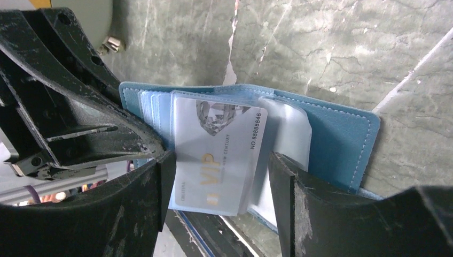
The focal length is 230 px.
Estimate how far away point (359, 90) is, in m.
0.117
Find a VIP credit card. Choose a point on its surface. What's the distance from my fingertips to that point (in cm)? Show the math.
Where the fingertips would meet: pixel (221, 156), depth ≈ 14.9 cm
VIP credit card: pixel (217, 128), depth ≈ 13.6 cm
Forward = object depth − fingertip depth = 13.6 − 14.9 = -1.3 cm
Right of the fingertips ≈ -0.2 cm
Down from the fingertips ≈ -1.8 cm
Straight-line distance = √(forward² + right² + down²) = √((-1.3)² + (-0.2)² + (-1.8)²) = 2.2 cm
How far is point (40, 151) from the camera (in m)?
0.156
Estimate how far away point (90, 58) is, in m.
0.159
